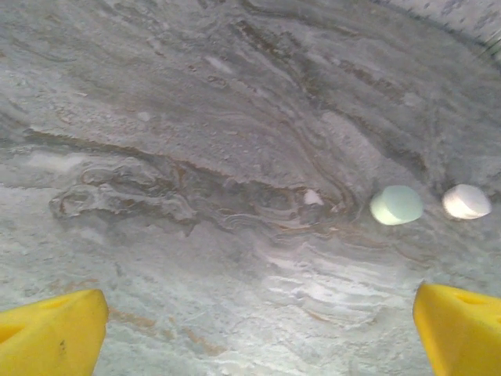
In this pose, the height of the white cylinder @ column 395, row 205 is 2.5cm.
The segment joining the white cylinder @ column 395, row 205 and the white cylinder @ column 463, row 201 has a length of 11.8cm.
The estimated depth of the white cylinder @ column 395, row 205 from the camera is 32.2cm.
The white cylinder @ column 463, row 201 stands 2.7cm high.
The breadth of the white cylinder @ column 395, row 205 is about 4.2cm.
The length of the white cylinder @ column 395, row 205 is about 6.0cm.
